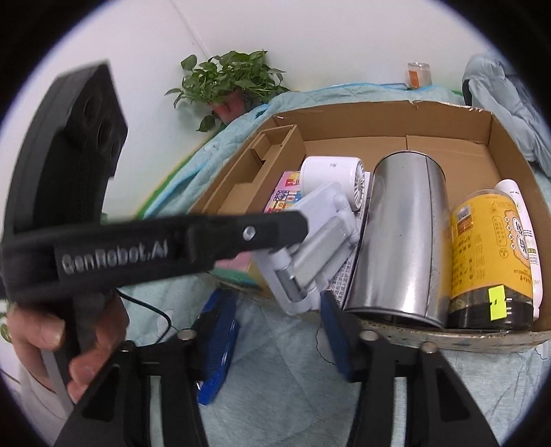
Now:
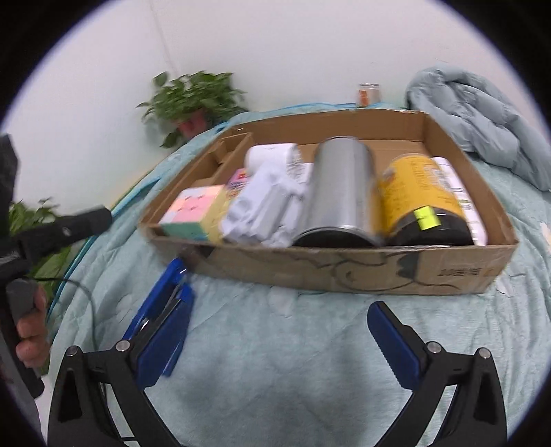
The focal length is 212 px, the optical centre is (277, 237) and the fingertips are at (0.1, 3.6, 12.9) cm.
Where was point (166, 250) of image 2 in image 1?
[210, 279]
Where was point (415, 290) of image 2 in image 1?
[463, 349]
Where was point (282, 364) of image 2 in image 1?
[323, 409]
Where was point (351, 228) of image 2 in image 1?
[418, 314]
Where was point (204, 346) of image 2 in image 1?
[248, 381]
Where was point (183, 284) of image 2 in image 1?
[227, 314]
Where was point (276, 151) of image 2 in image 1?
[339, 170]
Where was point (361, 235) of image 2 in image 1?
[427, 320]
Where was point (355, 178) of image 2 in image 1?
[428, 231]
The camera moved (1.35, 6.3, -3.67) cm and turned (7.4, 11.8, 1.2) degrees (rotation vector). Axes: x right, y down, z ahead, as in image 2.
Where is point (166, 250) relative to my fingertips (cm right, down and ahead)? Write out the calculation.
In image 1: (210, 279)
Lens distortion: large, but it has little effect on this depth
Without the rotation = (210, 279) rotated by (-7.4, -11.8, -1.2) degrees = (155, 316)
Disparity in y = 316 - 250 = 66 px
Pixels from centre = 316 - 237 = 79 px
Depth = (focal length * move down - pixels from centre * move ahead) / disparity = (212 * 6.3 - 79 * (-3.67)) / 66 = (1335.6 - (-289.93)) / 66 = 1625.53 / 66 = 24.6 cm
Right of the camera ≈ -14.2 cm
Down from the camera ≈ 1.6 cm
From the fingertips = (right, down, depth) - fingertips = (-14.2, 1.6, 24.6) - (0.1, 3.6, 12.9) = (-14.3, -2.0, 11.7) cm
Between the fingers? no
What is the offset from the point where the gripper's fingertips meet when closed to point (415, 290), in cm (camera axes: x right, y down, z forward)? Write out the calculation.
In image 1: (463, 349)
Lens distortion: too large to triangulate
Depth ≈ 16.7 cm
Right of the camera ≈ 13.3 cm
Down from the camera ≈ 5.1 cm
From the fingertips = (right, down, depth) - fingertips = (13.3, 5.1, 16.7) - (0.1, 3.6, 12.9) = (13.2, 1.5, 3.8) cm
Between the fingers? no
